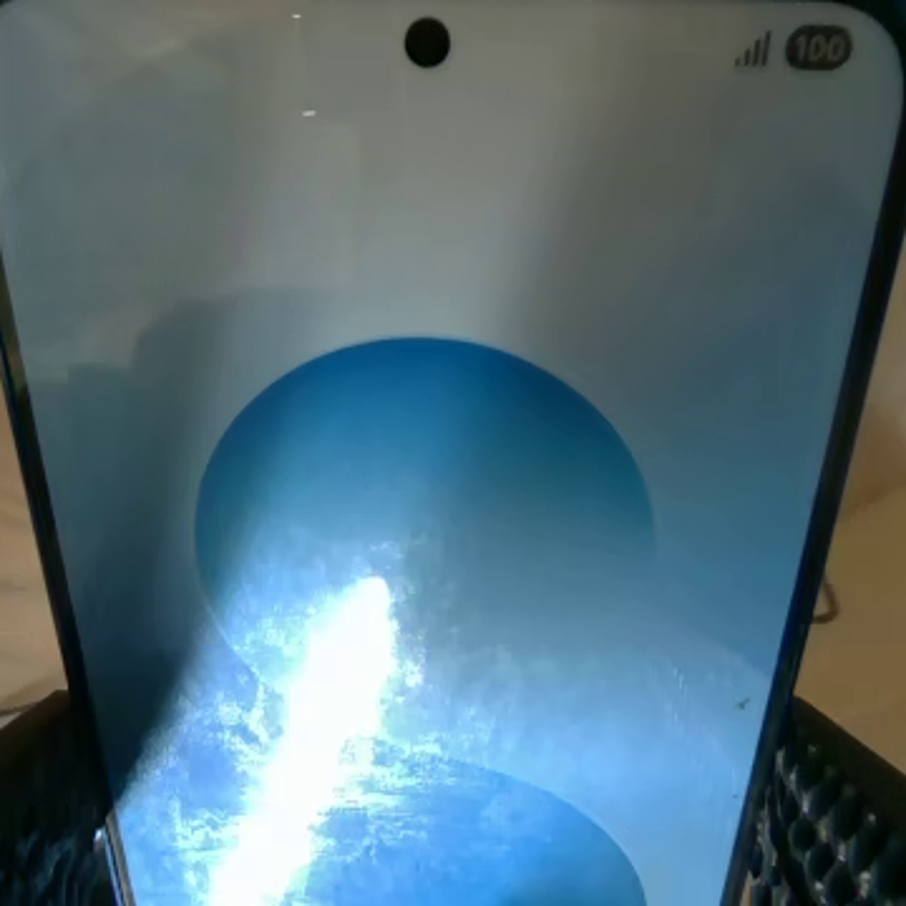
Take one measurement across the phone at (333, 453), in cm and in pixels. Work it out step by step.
True size ≈ 7.6 cm
Edges: (21, 453), (849, 453)
Size in the image = 849 - 21 = 828 px
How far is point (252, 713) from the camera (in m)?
0.09
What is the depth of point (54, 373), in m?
0.07
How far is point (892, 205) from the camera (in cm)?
6.4
